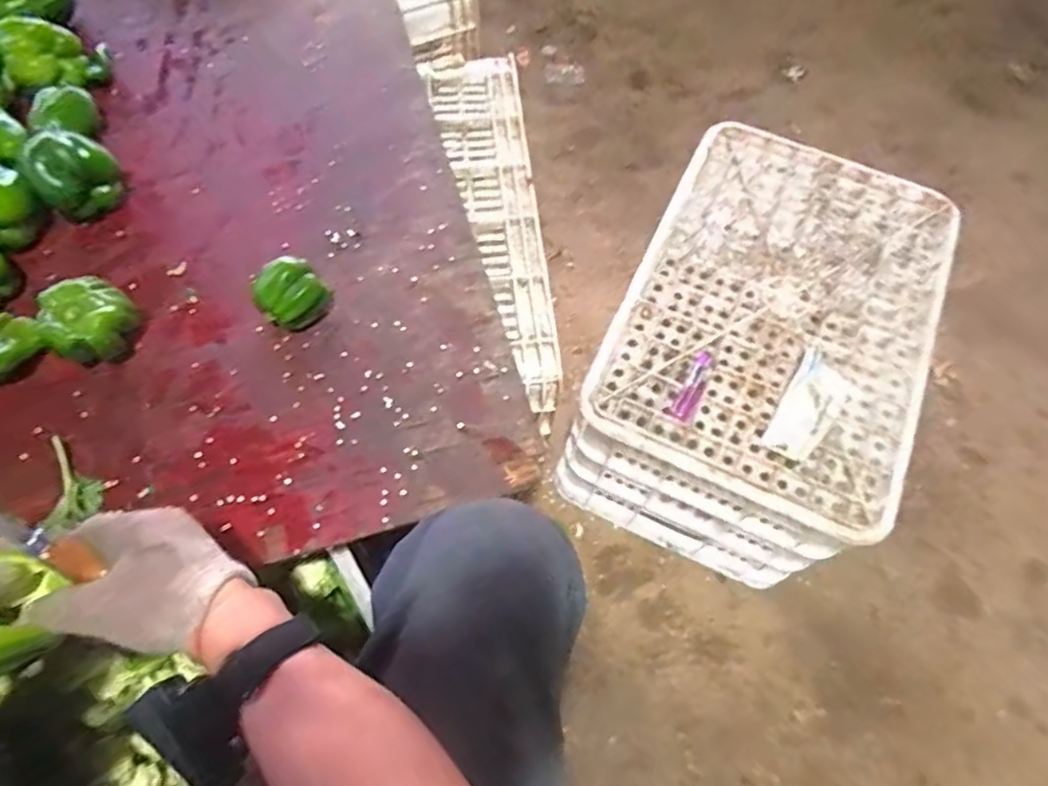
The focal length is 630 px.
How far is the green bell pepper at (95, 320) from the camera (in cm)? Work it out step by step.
Edges: (35, 317), (143, 317)
Physical size ≈ 10.0 cm
Size in the image = 143 - 35 = 108 px
Depth = focal length · physical size / size in the image = 630 · 10.0 / 108 = 58.3 cm
